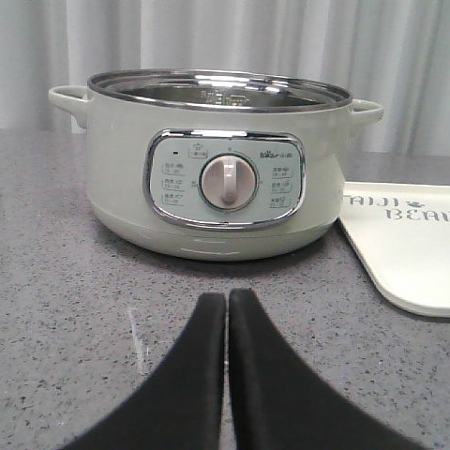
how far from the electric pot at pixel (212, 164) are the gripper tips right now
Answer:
Looks like 0.208 m.
